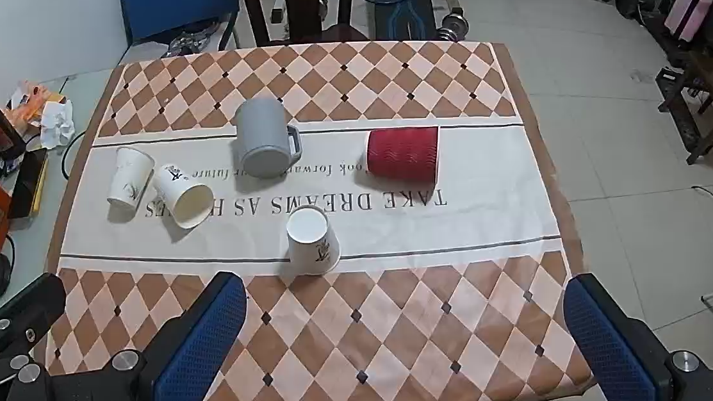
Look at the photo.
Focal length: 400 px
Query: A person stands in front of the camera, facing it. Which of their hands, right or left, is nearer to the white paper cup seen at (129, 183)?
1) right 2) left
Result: 1
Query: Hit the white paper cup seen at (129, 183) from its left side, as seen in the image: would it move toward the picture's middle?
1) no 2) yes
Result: 2
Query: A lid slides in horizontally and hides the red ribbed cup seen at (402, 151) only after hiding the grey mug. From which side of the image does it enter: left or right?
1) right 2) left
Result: 2
